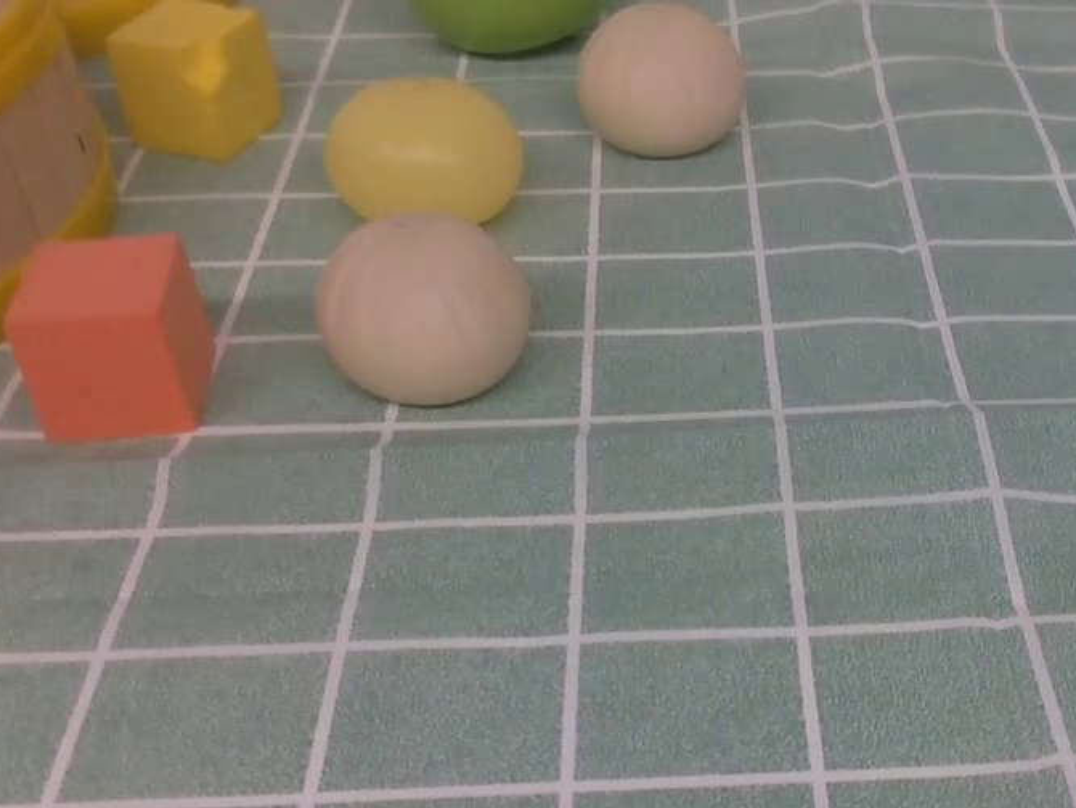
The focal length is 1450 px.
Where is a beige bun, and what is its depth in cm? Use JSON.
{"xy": [419, 291], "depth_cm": 34.6}
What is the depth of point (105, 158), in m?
0.43
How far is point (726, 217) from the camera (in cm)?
43.6
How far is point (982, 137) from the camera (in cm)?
47.1
